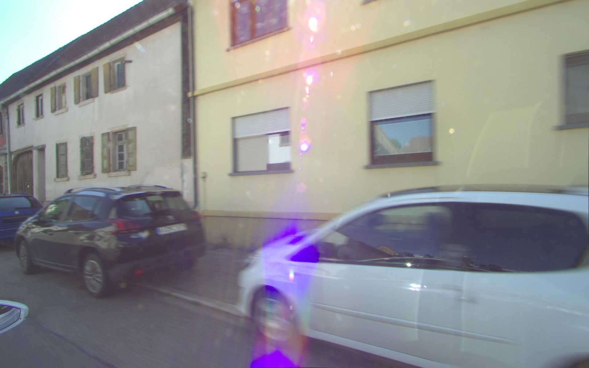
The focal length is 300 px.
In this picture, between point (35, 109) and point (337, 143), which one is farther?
point (35, 109)

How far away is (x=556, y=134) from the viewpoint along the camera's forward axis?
14.3ft

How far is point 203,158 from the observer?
27.0 feet

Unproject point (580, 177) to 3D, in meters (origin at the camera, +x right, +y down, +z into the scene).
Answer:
(3.99, -0.17, 4.20)

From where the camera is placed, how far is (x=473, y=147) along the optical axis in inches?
192

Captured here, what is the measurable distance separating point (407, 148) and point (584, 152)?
2.42 metres

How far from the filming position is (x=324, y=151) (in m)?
6.27

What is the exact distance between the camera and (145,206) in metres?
6.02

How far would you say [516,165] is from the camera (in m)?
4.60

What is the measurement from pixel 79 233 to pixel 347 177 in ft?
15.0

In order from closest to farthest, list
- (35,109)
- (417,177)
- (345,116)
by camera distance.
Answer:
(417,177) < (345,116) < (35,109)

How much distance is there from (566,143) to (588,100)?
1.98 ft

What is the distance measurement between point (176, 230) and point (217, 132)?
149 inches

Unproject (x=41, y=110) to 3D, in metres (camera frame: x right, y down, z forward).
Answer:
(-11.85, -3.57, 14.06)

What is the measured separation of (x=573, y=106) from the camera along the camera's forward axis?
4289 millimetres

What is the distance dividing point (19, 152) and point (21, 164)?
26.3 inches

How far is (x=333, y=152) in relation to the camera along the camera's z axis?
6.18 meters

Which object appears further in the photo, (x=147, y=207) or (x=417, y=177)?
(x=147, y=207)

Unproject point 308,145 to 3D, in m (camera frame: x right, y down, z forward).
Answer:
(0.28, -0.91, 6.49)

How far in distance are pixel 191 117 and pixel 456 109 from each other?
23.2 ft

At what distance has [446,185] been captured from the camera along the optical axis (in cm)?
510

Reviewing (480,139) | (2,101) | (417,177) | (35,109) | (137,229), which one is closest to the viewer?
(137,229)

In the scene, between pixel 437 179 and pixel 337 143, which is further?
pixel 337 143
